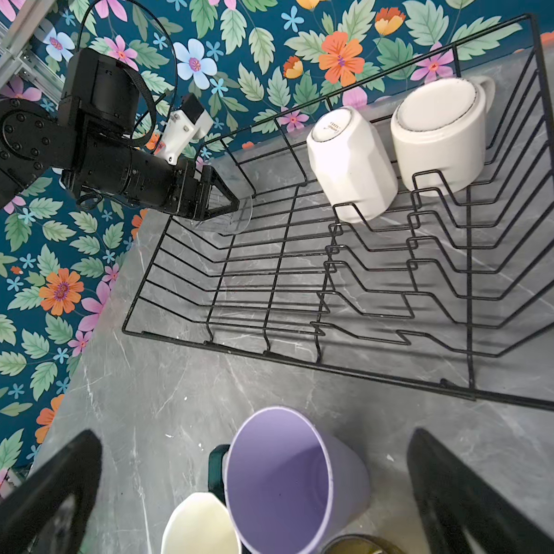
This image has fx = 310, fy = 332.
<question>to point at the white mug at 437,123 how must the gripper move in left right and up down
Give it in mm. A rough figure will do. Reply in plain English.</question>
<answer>About 182mm right and 72mm up.</answer>
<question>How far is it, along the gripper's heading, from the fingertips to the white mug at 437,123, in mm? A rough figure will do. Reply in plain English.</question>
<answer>About 262mm along the axis.</answer>
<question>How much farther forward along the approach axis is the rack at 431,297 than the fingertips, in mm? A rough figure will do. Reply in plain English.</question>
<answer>Approx. 225mm.</answer>
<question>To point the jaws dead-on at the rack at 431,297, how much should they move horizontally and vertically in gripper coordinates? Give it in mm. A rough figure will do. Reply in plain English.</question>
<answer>Go 197mm right and 85mm down.</answer>
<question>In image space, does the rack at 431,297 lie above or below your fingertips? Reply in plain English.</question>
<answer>In the frame, the rack at 431,297 is above the fingertips.</answer>
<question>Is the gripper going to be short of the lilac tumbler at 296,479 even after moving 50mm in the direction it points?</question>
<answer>Yes.</answer>
